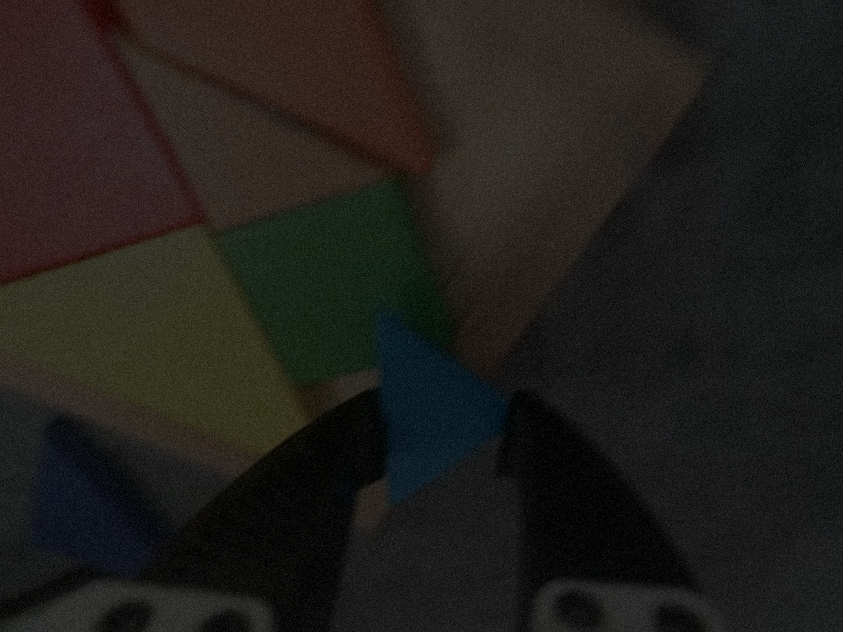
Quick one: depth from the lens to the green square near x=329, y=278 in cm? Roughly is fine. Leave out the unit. 11
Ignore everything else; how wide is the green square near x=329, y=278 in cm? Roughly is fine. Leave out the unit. 4
